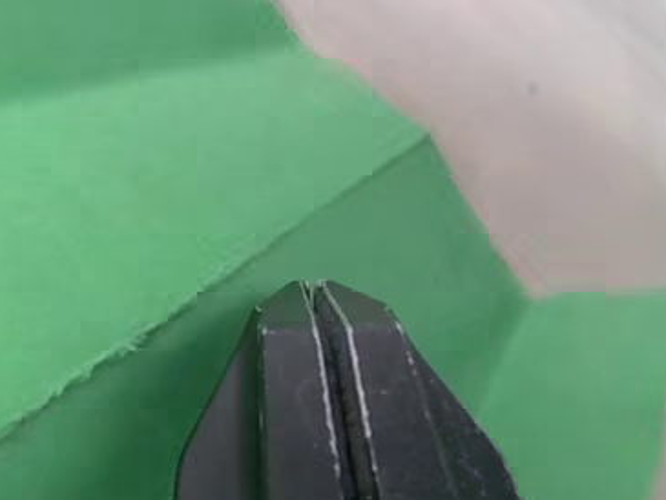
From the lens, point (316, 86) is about 0.143 m away.
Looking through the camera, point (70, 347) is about 0.083 m away.
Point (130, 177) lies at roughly 0.104 m from the camera.
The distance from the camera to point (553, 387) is 0.130 m.
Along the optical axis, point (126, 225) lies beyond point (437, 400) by 0.030 m.
